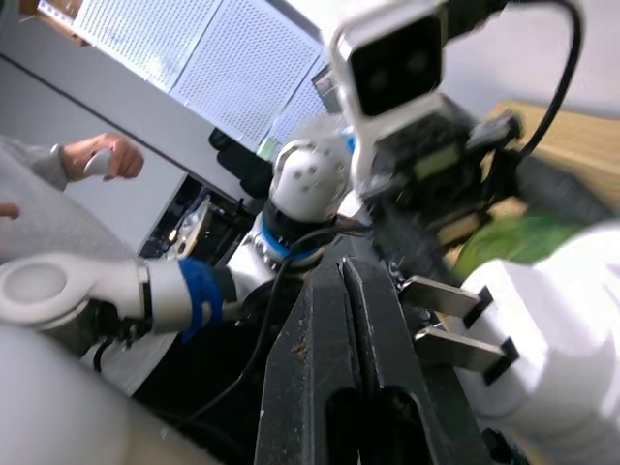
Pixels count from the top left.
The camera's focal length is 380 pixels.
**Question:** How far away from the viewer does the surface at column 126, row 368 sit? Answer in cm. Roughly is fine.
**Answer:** about 64 centimetres

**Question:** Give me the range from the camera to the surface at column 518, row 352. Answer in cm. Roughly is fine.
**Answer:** about 8 centimetres

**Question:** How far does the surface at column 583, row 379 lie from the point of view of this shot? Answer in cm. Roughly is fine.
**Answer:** about 8 centimetres

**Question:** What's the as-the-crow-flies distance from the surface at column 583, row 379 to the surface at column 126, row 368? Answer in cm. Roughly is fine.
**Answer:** about 70 centimetres

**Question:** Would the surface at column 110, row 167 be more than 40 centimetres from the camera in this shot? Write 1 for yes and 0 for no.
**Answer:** 1

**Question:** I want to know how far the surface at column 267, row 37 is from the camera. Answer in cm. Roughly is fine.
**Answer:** about 117 centimetres

